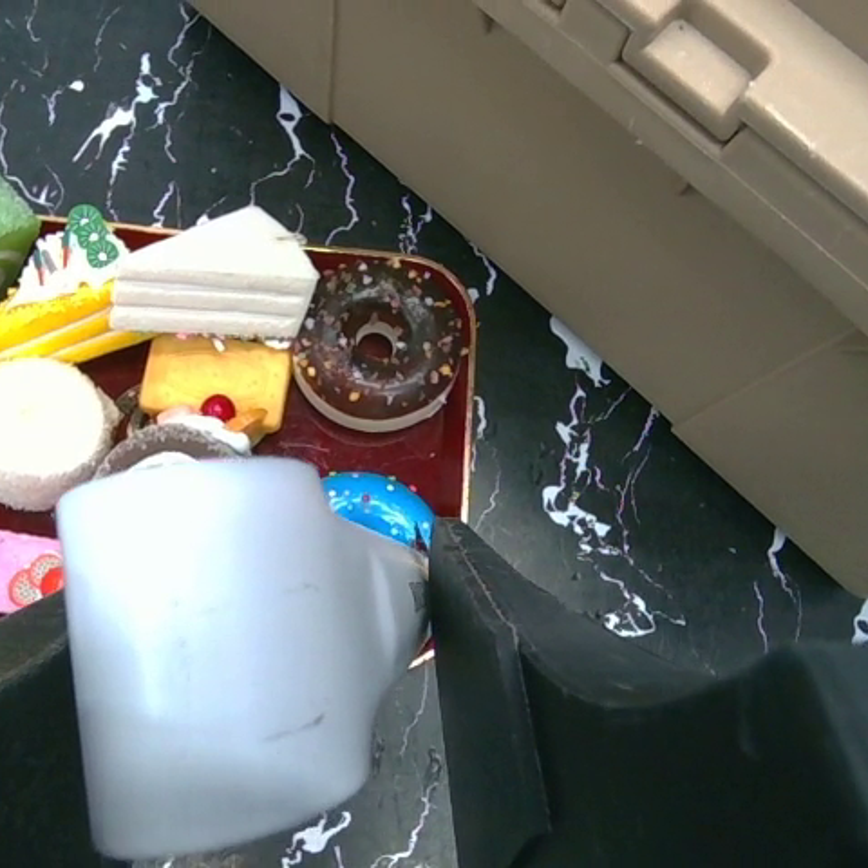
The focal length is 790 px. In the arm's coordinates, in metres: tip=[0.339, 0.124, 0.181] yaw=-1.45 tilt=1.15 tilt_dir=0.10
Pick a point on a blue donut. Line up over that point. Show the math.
Blue donut: at (373, 498)
Going straight down, the gripper lands at: (309, 534)
Gap right in the picture: about 0.023 m
Gap up in the picture: about 0.035 m
Picture right, in the arm's axes = (cos(yaw), sin(yaw)) = (cos(-1.45), sin(-1.45)) = (0.121, -0.993)
Picture up, in the arm's axes = (-sin(yaw), cos(yaw)) = (0.993, 0.121)
Move = gap right * picture right + gap up * picture up = 0.023 * (0.121, -0.993) + 0.035 * (0.993, 0.121) = (0.038, -0.019) m
New position = tip + move = (0.339, 0.124) + (0.038, -0.019) = (0.377, 0.105) m
Distance to move = sqrt(0.038^2 + (-0.019)^2) = 0.042 m
Already lined up (within 0.02 m)? 0.042 >= 0.02, so no
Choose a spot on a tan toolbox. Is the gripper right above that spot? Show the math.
Tan toolbox: at (787, 185)
Going straight down, the gripper lands at: (309, 534)
Gap right in the picture: about 0.103 m
Gap up in the picture: about 0.074 m
Picture right, in the arm's axes = (cos(yaw), sin(yaw)) = (cos(-1.45), sin(-1.45)) = (0.121, -0.993)
Picture up, in the arm's axes = (-sin(yaw), cos(yaw)) = (0.993, 0.121)
Move = gap right * picture right + gap up * picture up = 0.103 * (0.121, -0.993) + 0.074 * (0.993, 0.121) = (0.086, -0.093) m
New position = tip + move = (0.339, 0.124) + (0.086, -0.093) = (0.425, 0.031) m
Distance to move = sqrt(0.086^2 + (-0.093)^2) = 0.127 m
Lined up (within 0.02 m)? 0.127 >= 0.02, so no
